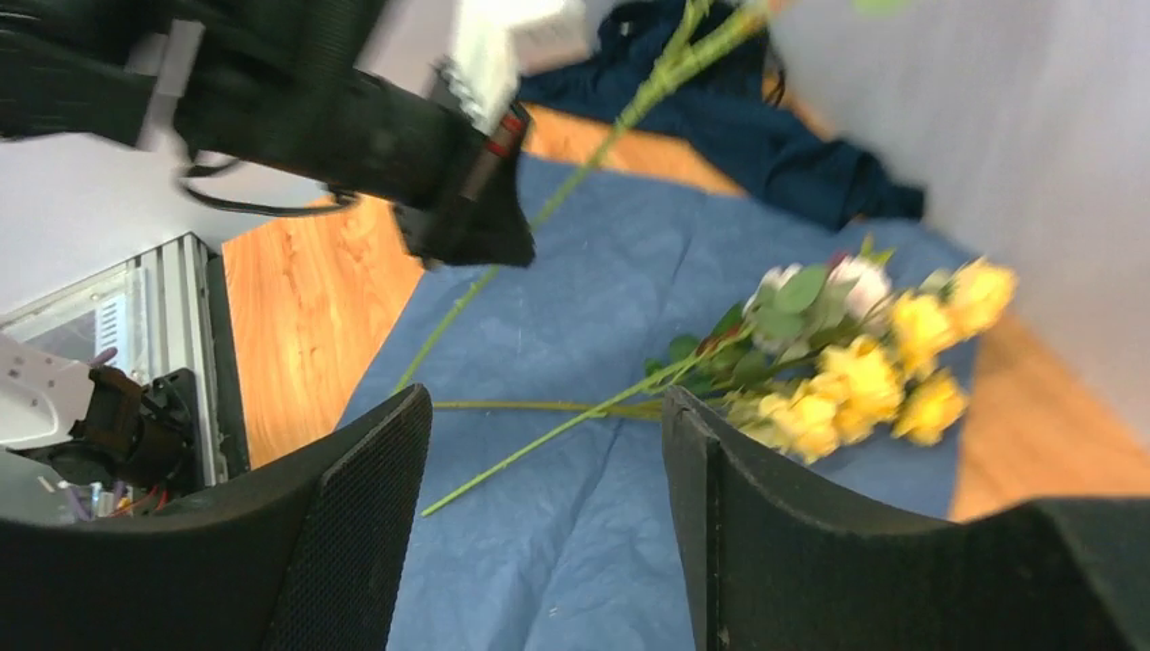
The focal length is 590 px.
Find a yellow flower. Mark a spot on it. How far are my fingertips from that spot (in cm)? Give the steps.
Where the fingertips would meet: pixel (546, 398), depth ≈ 14.9 cm
Yellow flower: pixel (932, 410), depth ≈ 44.5 cm
Forward = object depth - fingertip depth = 44.5 - 14.9 = 29.6 cm
Right of the fingertips ≈ 28.5 cm
Down from the fingertips ≈ 4.9 cm
Straight-line distance = √(forward² + right² + down²) = √(29.6² + 28.5² + 4.9²) = 41.4 cm
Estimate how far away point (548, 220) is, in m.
0.660
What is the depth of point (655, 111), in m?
0.686
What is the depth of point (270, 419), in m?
0.602
